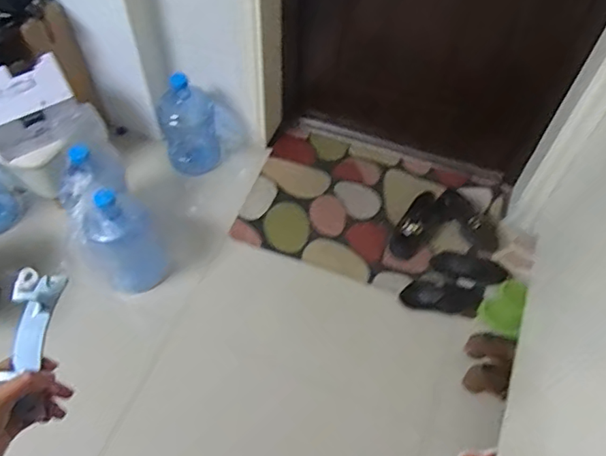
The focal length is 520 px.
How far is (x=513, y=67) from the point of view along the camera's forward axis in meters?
1.696

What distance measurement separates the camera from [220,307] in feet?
5.586

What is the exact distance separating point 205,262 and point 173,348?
0.942 feet

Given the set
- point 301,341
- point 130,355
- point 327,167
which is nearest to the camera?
point 130,355

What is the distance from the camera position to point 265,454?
5.474 feet

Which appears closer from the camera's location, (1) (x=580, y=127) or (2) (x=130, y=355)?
(1) (x=580, y=127)

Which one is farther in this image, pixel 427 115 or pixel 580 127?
pixel 427 115

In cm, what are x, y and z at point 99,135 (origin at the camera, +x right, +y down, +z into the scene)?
(-58.0, -26.4, 147.3)

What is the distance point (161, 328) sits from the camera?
5.246 ft

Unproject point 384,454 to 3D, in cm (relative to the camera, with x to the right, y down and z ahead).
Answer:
(23.4, 65.3, 150.8)

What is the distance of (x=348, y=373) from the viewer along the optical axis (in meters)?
1.677

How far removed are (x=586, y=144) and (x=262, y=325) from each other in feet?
3.527

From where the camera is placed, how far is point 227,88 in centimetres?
180.1

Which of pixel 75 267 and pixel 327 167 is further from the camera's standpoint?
pixel 327 167

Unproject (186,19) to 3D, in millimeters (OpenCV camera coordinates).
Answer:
(-362, -644, 1622)

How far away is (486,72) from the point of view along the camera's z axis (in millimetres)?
1748

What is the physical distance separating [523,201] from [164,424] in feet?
4.343

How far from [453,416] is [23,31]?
1.611 metres

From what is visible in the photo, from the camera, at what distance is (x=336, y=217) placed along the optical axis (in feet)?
5.785

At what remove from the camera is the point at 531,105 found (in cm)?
171.5

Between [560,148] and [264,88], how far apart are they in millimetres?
958

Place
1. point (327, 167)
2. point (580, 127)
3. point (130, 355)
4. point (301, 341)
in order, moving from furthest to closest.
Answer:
point (327, 167)
point (301, 341)
point (130, 355)
point (580, 127)

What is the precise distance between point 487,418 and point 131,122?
5.014ft
